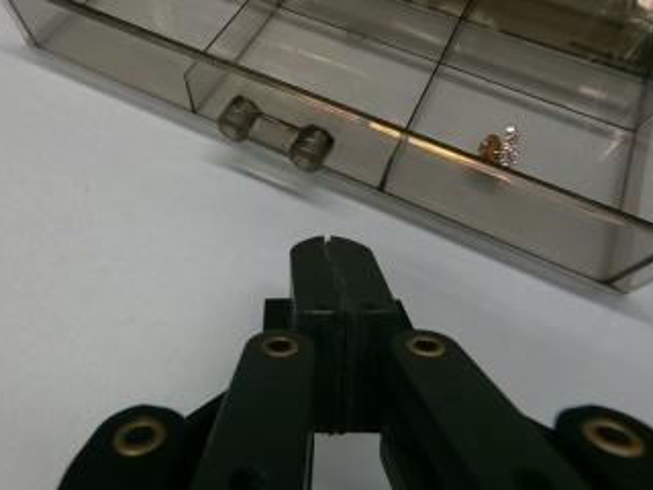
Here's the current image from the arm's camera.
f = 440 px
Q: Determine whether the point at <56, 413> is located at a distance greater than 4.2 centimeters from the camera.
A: yes
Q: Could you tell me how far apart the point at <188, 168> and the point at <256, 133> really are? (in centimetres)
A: approximately 2.7 centimeters
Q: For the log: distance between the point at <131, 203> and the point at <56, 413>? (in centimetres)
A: approximately 6.4 centimeters
